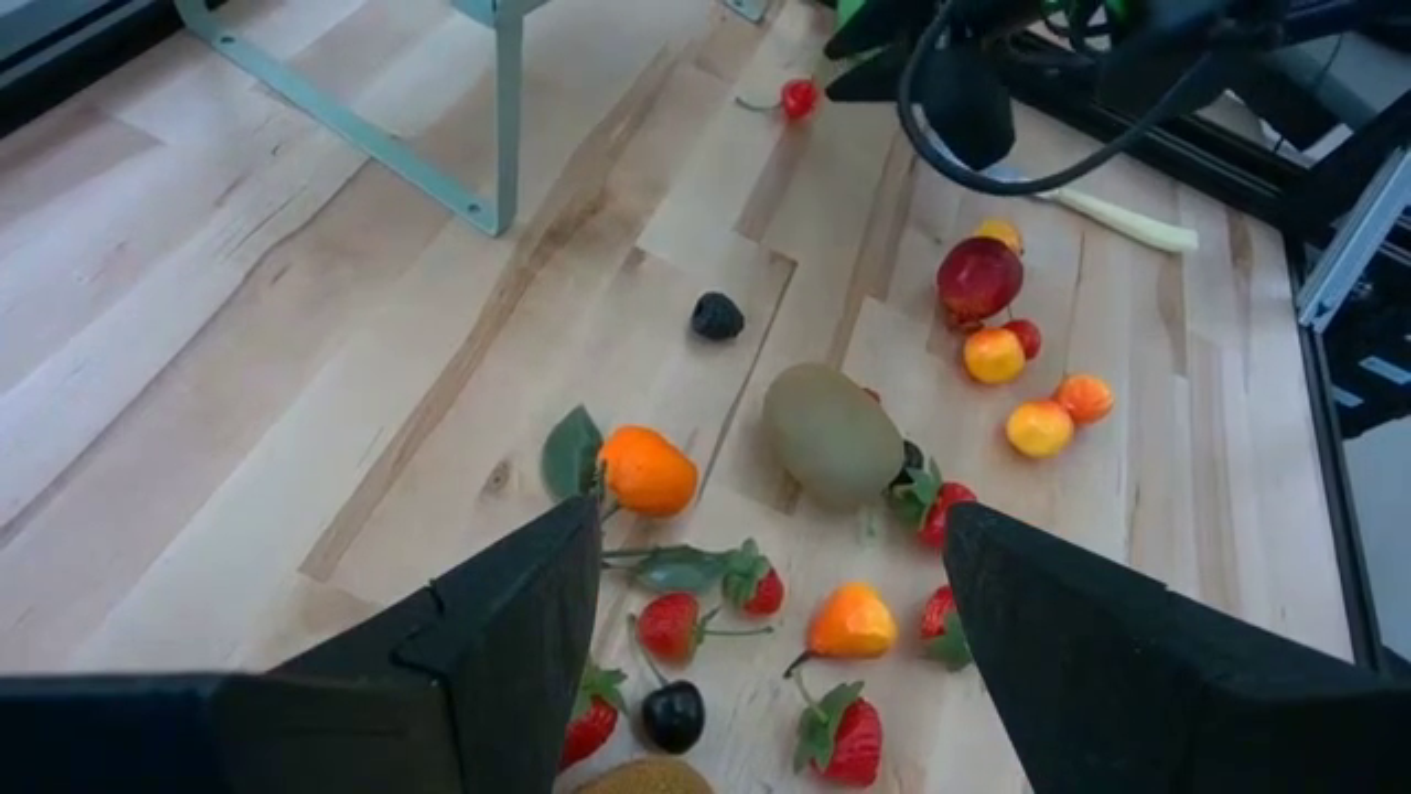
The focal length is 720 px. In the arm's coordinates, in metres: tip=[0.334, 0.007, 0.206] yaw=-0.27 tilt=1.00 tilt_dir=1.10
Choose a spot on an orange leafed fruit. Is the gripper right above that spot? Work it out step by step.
Orange leafed fruit: pixel (642, 468)
Where the gripper would land: (595, 739)
Gap right in the picture ≈ 0.006 m
Gap up in the picture ≈ 0.097 m
Picture right, in the arm's axes = (cos(yaw), sin(yaw)) = (cos(-0.27), sin(-0.27)) = (0.964, -0.267)
Picture up, in the arm's axes = (-sin(yaw), cos(yaw)) = (0.267, 0.964)
Move = gap right · picture right + gap up · picture up = 0.006 · (0.964, -0.267) + 0.097 · (0.267, 0.964) = (0.032, 0.092) m
New position = tip + move = (0.334, 0.007) + (0.032, 0.092) = (0.366, 0.099) m
Length of the move = √(0.032² + 0.092²) = 0.097 m
Lined up (within 0.02 m)? 0.097 ≥ 0.02, so no
